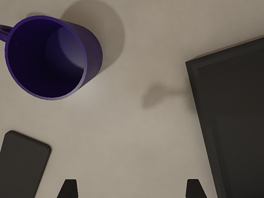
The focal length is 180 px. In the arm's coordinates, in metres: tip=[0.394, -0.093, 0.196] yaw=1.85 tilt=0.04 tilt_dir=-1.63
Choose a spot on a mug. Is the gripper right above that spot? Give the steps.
Mug: pixel (50, 56)
Going straight down, the gripper lands at: (135, 118)
Error right in the image ~ -0.119 m
Error up in the image ~ 0.094 m
Image right, in the arm's axes = (cos(yaw), sin(yaw)) = (cos(1.85), sin(1.85)) = (-0.276, 0.961)
Image up, in the arm's axes = (-sin(yaw), cos(yaw)) = (-0.961, -0.276)
Move = error right * image right + error up * image up = -0.119 * (-0.276, 0.961) + 0.094 * (-0.961, -0.276) = (-0.057, -0.140) m
New position = tip + move = (0.394, -0.093) + (-0.057, -0.140) = (0.337, -0.233) m
Length of the move = sqrt((-0.057)**2 + (-0.140)**2) = 0.151 m
Lined up (within 0.02 m)? 0.151 >= 0.02, so no
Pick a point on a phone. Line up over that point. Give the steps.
Phone: pixel (22, 165)
Going straight down, the gripper lands at: (135, 118)
Error right in the image ~ -0.191 m
Error up in the image ~ -0.086 m
Image right, in the arm's axes = (cos(yaw), sin(yaw)) = (cos(1.85), sin(1.85)) = (-0.276, 0.961)
Image up, in the arm's axes = (-sin(yaw), cos(yaw)) = (-0.961, -0.276)
Move = error right * image right + error up * image up = -0.191 * (-0.276, 0.961) + (-0.086) * (-0.961, -0.276) = (0.135, -0.160) m
New position = tip + move = (0.394, -0.093) + (0.135, -0.160) = (0.529, -0.253) m
Length of the move = sqrt(0.135**2 + (-0.160)**2) = 0.209 m
Lined up already (within 0.02 m)? 0.209 >= 0.02, so no
